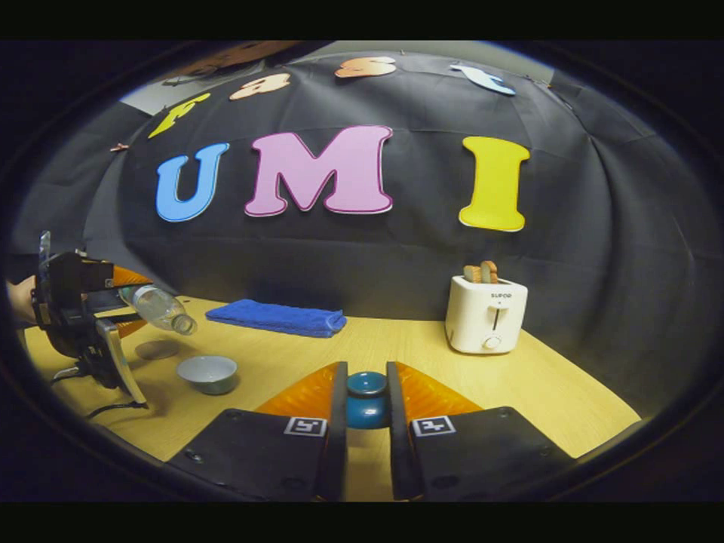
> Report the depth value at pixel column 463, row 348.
Around 14.1 inches.
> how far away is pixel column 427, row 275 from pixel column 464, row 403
About 18.6 inches, straight-line.
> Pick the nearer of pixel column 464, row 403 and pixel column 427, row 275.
Pretty sure it's pixel column 464, row 403.
